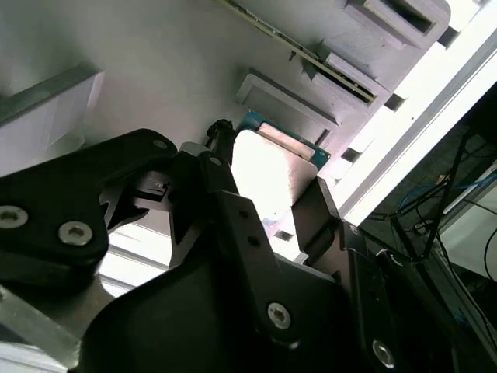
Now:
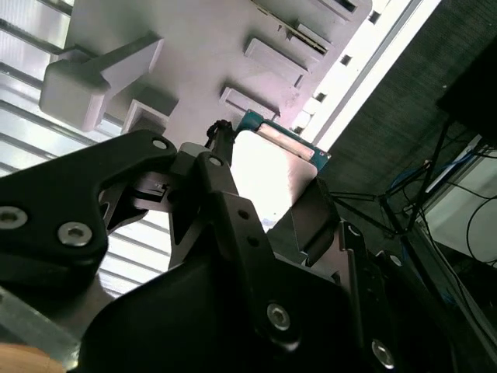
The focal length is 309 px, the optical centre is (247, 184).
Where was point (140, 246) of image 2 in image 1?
hidden
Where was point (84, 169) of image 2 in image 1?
on the gripper
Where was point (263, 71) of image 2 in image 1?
hidden
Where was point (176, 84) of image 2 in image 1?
hidden
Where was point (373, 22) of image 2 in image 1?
[446, 44]
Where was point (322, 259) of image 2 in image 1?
on the gripper
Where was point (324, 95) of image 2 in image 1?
[358, 153]
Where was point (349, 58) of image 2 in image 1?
[400, 100]
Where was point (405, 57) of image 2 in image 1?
hidden
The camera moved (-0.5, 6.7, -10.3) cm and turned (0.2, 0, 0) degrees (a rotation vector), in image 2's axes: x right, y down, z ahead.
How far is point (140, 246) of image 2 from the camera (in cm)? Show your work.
In image 1: hidden, so can't triangulate
Depth by eye ≈ 41.6 cm
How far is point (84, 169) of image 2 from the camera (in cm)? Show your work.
In image 1: it moves with the camera, so can't triangulate
Depth by eye ≈ 8.1 cm
